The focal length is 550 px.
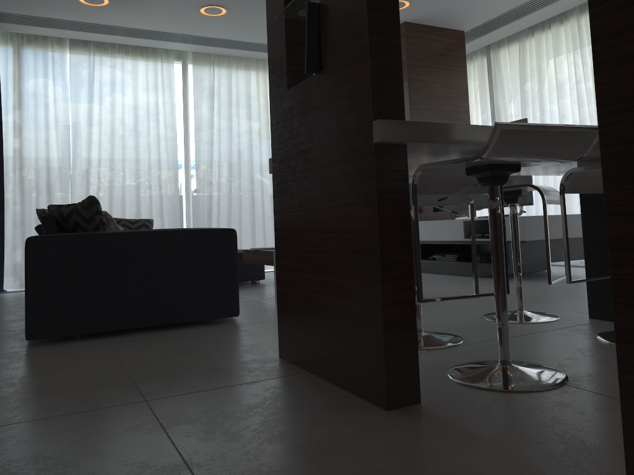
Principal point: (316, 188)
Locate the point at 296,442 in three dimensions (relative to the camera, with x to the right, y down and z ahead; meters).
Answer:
(-0.05, 0.57, 1.23)

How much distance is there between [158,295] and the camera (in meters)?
2.72

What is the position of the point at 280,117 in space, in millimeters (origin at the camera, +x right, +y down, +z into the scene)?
(-134, -263, 2030)

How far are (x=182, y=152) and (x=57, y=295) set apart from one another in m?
3.91

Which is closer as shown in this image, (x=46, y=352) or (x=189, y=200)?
(x=46, y=352)

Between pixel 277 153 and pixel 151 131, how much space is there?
4.41 m

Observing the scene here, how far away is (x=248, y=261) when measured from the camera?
407 centimetres

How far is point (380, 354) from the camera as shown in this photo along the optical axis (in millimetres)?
1439

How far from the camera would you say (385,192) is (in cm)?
147

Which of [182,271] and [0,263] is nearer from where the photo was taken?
[182,271]

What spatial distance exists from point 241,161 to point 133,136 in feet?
4.10

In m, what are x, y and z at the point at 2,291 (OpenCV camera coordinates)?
(-3.01, 0.99, 5.23)

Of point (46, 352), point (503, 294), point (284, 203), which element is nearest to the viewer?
point (503, 294)

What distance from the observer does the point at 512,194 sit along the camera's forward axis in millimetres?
2672

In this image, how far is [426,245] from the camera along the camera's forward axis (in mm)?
5464

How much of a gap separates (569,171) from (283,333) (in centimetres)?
129

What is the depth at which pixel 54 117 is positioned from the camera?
18.4 feet

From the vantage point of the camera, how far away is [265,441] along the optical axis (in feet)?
4.09

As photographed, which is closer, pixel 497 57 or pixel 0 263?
pixel 0 263

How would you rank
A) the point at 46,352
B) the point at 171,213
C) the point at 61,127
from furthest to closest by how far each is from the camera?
1. the point at 171,213
2. the point at 61,127
3. the point at 46,352

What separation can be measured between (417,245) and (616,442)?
816 millimetres

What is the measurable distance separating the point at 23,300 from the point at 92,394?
3180 millimetres

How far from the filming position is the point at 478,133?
5.23ft
